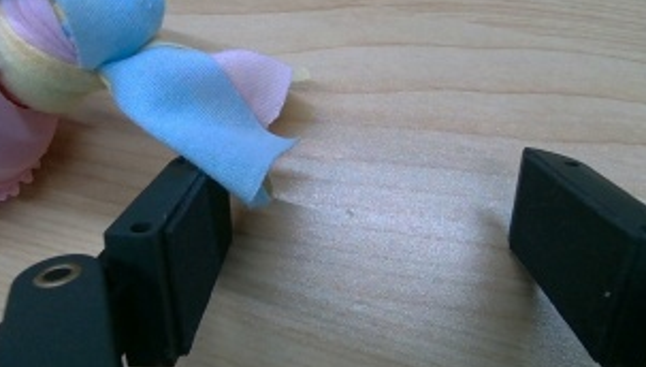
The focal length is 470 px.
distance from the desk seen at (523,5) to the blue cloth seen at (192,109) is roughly 0.106 metres
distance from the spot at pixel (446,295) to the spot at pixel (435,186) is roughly 0.025 metres
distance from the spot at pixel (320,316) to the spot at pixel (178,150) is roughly 0.044 metres
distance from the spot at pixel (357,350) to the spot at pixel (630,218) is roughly 0.055 metres
